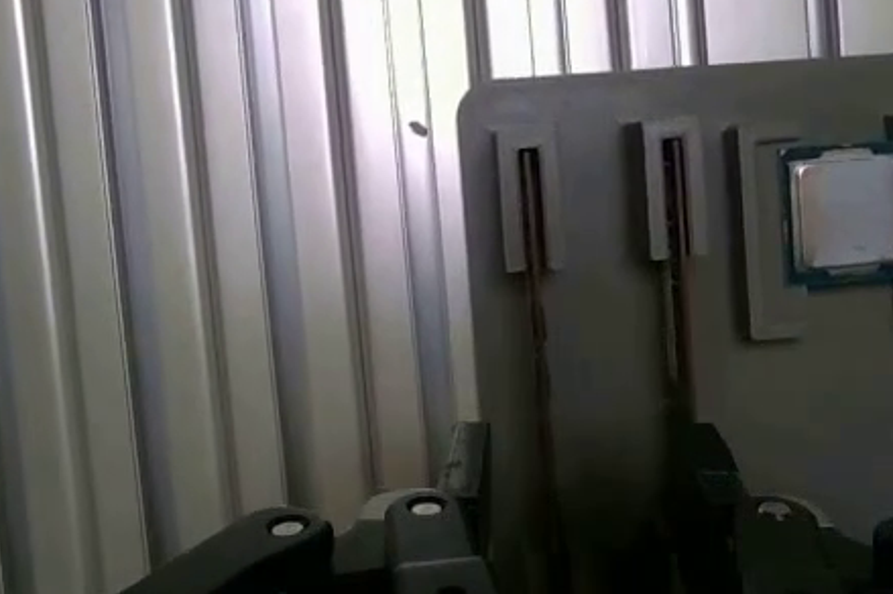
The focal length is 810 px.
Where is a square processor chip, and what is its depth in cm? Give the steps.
Location: (847, 194)
Endpoints: (844, 148), (853, 282)
Apparent span = √((853 - 844)² + (282 - 148)²) = 134 px
Real span ≈ 3.6 cm
Depth = focal length × real span / apparent span = 810 × 3.6 / 134 = 21.8 cm
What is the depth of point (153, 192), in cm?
21.9
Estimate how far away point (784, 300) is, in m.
0.22
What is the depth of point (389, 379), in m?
0.23
